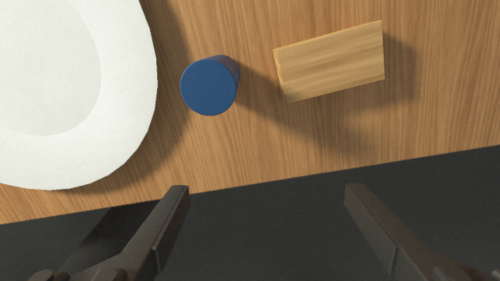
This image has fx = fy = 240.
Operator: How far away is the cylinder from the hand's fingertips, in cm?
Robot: Approx. 6.8 centimeters.
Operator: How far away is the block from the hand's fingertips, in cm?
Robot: Approx. 11.8 centimeters.
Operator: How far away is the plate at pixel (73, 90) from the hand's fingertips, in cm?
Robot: Approx. 19.3 centimeters.
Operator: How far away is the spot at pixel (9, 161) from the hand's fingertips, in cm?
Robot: Approx. 24.8 centimeters.
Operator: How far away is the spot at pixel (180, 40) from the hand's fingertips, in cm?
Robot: Approx. 14.8 centimeters.
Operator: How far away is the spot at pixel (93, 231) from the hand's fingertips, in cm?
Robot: Approx. 43.2 centimeters.
